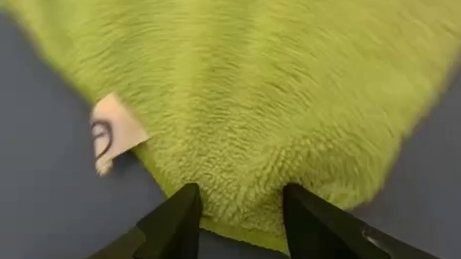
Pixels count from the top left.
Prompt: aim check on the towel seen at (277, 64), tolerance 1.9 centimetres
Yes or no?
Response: No

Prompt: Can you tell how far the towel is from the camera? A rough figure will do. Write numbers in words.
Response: Eleven centimetres

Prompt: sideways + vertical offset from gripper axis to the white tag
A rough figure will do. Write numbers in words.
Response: Four centimetres to the left; two centimetres up

